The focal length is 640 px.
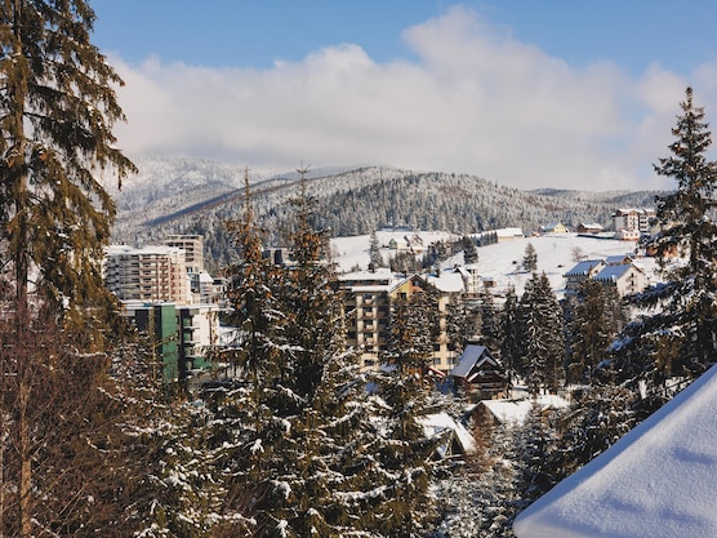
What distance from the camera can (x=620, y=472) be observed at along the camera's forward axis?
4.58m

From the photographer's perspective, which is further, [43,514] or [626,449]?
[43,514]

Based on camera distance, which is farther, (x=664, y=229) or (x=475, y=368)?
(x=475, y=368)

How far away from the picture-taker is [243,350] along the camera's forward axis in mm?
14728

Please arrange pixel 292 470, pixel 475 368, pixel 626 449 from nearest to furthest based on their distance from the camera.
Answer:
pixel 626 449
pixel 292 470
pixel 475 368

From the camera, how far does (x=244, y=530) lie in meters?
13.0

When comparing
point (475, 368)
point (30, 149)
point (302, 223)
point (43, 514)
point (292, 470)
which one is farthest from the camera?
point (475, 368)

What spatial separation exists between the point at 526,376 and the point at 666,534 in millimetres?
63078

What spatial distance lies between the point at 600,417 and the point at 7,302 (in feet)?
43.0

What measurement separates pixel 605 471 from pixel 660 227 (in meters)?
13.6

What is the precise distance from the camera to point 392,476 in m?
16.8

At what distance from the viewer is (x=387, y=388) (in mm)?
21860

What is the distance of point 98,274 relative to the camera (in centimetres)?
1117

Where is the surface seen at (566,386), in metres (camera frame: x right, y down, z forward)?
(20.40, 11.49, 62.63)

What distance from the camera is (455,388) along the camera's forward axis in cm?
5955

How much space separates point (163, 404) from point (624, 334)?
11403 mm

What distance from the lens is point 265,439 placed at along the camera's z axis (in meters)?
14.5

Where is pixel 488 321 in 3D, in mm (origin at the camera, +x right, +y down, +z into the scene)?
(15017, 6125, 74276)

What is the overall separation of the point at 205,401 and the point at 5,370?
7574 mm

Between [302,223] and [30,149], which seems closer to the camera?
[30,149]

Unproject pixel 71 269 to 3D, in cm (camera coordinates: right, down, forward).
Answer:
(-470, 0, 1064)

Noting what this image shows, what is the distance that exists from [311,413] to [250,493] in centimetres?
212

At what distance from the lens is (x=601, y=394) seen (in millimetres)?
16874
